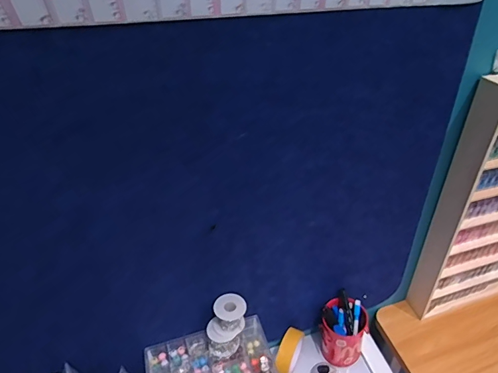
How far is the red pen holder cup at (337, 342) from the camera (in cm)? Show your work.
Opposite edges: (338, 296), (338, 368)
Real span: about 15.3 cm
Span in pixels = 368 - 296 = 72 px
Focal length: about 380 px
Depth = focal length * real span / span in pixels = 380 * 15.3 / 72 = 80.8 cm
